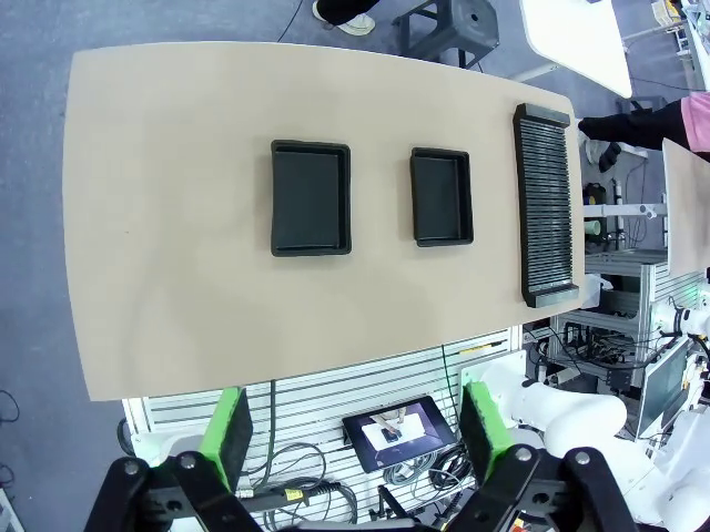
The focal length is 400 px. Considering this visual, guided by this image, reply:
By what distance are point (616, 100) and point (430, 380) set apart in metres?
3.044

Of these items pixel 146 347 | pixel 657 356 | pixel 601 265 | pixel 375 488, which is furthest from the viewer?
pixel 601 265

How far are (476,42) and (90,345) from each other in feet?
5.368

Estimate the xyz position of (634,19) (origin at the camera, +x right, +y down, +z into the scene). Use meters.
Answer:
(2.825, -2.549, 2.722)

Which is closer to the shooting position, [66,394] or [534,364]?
[66,394]

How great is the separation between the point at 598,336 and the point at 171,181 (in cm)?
238.3

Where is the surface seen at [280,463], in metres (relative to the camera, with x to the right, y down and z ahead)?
(-0.173, 0.447, 0.841)

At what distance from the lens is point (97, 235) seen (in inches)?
21.21

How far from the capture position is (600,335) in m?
2.096

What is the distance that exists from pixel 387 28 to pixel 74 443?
7.576ft

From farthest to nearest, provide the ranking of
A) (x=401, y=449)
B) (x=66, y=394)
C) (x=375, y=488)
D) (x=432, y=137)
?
1. (x=66, y=394)
2. (x=375, y=488)
3. (x=401, y=449)
4. (x=432, y=137)

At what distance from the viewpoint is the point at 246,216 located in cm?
63.7

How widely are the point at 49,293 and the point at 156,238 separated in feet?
3.401

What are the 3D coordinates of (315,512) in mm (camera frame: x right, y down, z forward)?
(-100, 611, 878)

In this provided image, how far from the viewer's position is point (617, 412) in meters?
0.700

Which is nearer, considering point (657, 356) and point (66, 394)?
point (66, 394)

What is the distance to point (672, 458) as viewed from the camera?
1388 mm

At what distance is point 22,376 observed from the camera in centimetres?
114.5

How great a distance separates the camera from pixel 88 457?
1.269 metres

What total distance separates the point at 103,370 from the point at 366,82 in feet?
2.285

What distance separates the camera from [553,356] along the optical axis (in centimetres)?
206.2

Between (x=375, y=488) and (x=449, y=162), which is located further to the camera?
(x=375, y=488)

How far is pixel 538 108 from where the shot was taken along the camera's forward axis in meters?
0.826
